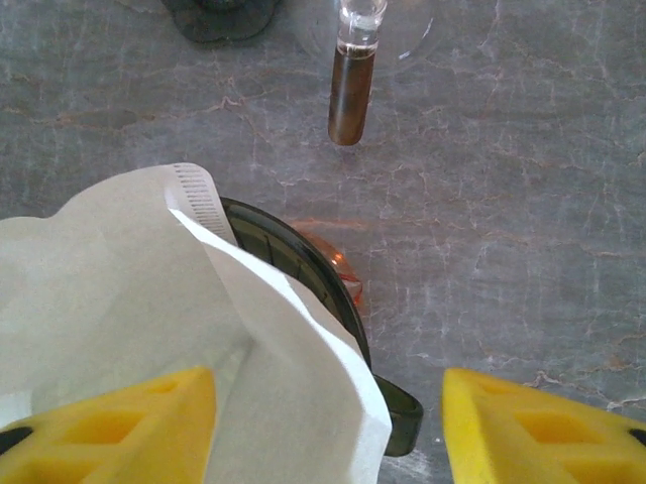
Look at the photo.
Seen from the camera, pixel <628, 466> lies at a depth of 0.057 meters.
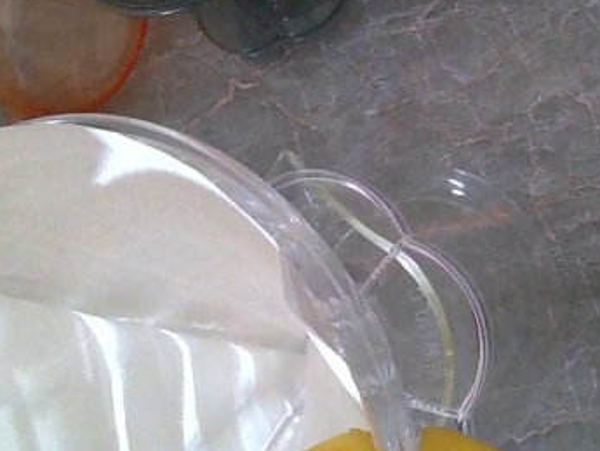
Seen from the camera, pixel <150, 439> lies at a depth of 0.130 meters.
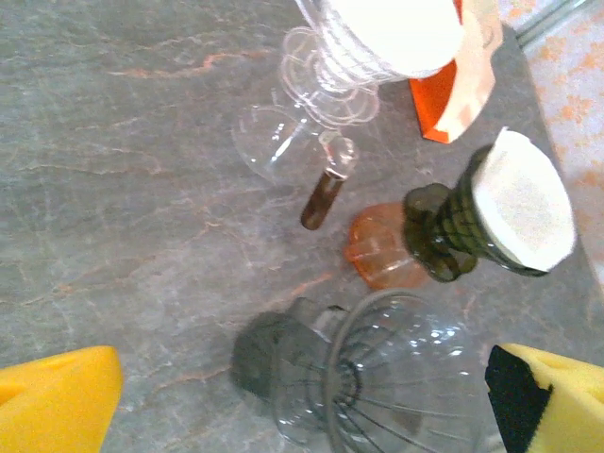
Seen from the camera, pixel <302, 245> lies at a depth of 0.383 meters.
